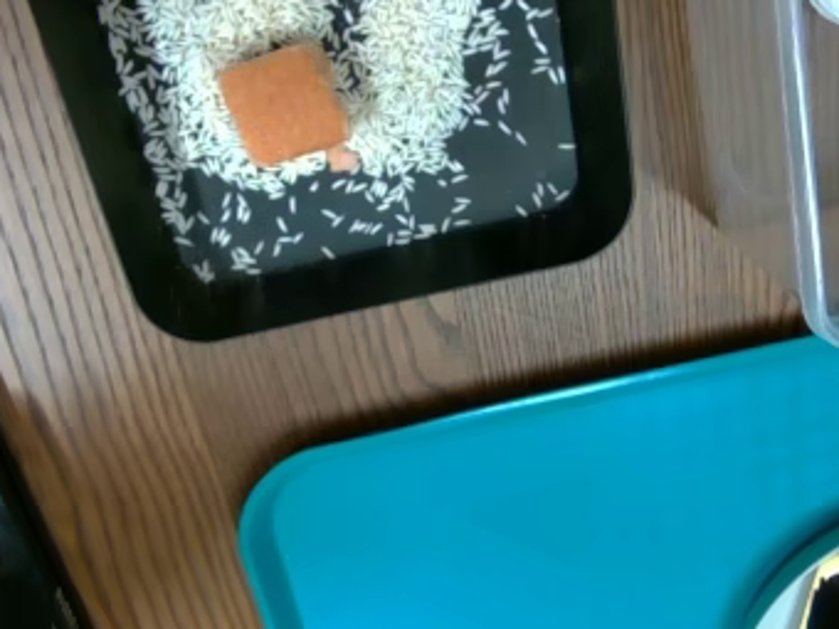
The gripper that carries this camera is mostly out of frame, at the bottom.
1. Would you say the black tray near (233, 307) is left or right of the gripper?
That's left.
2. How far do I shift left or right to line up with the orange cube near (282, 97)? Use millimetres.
Maybe 51 mm left.
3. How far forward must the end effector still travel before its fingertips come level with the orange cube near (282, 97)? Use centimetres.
I'd say 22 cm.
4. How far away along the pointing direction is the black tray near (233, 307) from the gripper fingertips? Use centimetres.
22 cm ahead.
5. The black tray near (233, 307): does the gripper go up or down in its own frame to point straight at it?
Move the gripper down.
